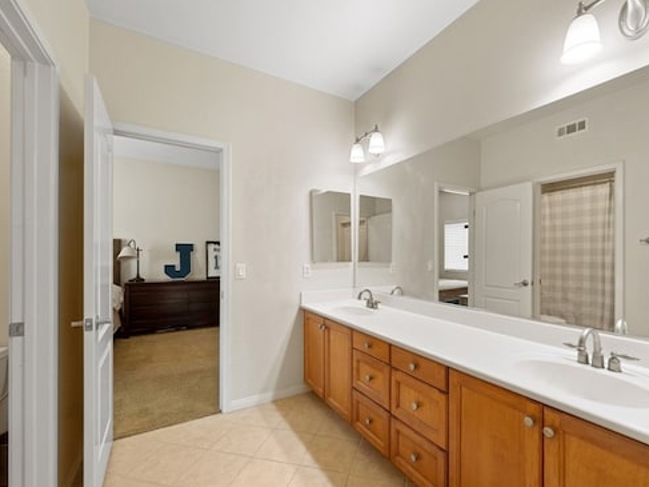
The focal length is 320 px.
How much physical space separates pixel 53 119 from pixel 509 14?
2254mm

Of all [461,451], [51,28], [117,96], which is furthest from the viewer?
[117,96]

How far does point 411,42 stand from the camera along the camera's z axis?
229 cm

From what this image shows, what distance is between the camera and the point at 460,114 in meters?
2.01

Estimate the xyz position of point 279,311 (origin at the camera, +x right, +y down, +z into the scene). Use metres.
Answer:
(-0.36, 0.57, 2.71)

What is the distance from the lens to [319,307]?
8.77 ft

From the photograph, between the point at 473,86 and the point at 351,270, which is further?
the point at 351,270

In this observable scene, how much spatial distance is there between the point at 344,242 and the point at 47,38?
86.1 inches

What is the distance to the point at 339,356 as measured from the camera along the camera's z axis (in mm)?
2202

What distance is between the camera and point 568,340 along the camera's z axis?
1.37 metres

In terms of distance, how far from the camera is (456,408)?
1.27 m

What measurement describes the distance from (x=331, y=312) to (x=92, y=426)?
1449mm

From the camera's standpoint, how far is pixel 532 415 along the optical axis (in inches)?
39.1

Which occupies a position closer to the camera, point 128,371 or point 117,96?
point 117,96

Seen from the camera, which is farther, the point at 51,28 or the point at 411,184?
the point at 411,184

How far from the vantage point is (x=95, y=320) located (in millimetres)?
1543

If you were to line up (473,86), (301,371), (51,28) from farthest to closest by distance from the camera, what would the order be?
1. (301,371)
2. (473,86)
3. (51,28)

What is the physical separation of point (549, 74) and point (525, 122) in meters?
0.22

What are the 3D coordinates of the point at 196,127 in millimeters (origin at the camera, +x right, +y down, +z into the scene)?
(-915, -840, 2492)

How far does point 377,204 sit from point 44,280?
2.25 metres

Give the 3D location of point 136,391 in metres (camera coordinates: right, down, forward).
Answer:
(-1.61, 1.29, 2.90)

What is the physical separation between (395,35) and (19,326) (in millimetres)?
2601

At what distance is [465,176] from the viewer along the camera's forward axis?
6.41 ft
